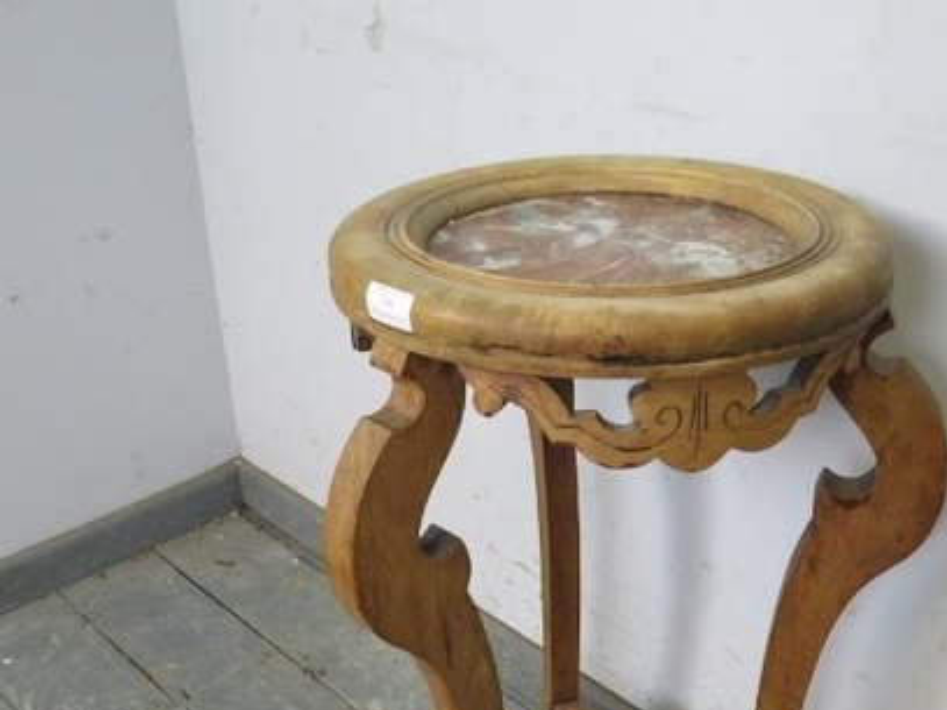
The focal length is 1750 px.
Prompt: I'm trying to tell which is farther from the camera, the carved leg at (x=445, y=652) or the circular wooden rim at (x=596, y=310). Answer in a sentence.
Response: It's the carved leg.

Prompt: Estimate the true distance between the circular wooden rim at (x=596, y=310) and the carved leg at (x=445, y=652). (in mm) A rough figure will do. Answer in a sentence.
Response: My estimate is 309 mm.

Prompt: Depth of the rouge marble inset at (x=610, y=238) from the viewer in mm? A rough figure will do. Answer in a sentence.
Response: That's 1182 mm.

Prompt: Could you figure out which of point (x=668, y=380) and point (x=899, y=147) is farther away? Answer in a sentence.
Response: Point (x=899, y=147) is the farther one.

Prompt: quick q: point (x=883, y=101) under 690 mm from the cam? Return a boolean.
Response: false

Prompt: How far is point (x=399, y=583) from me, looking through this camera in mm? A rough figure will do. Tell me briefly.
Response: Somewhere near 1168 mm.

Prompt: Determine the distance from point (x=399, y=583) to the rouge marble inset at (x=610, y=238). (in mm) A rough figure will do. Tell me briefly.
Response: Roughly 273 mm in a straight line.

